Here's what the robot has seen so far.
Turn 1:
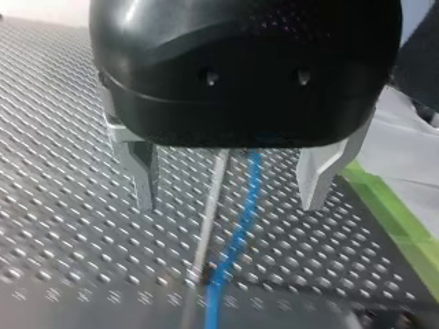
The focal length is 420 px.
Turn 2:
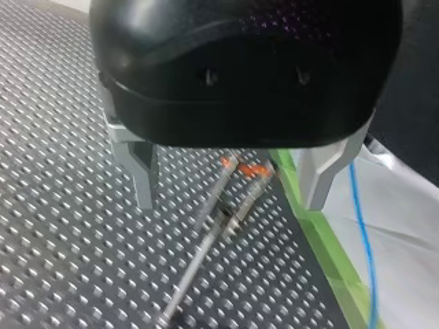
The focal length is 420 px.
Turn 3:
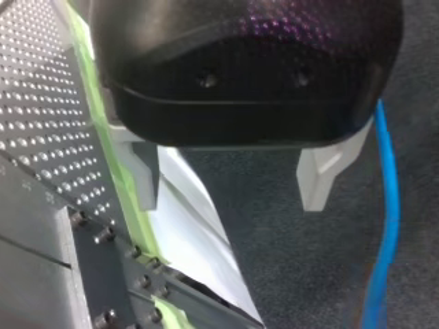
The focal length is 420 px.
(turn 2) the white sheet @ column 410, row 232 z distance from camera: 65 cm
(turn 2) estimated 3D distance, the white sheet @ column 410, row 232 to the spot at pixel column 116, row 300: 49 cm
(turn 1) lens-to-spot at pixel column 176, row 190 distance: 40 cm
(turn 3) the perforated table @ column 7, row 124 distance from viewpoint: 29 cm
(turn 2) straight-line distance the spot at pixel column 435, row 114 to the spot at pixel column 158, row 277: 69 cm
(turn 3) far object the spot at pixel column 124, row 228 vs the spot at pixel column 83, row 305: the spot at pixel column 124, row 228
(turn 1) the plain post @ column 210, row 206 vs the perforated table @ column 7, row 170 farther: the perforated table
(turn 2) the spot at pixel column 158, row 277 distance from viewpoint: 37 cm
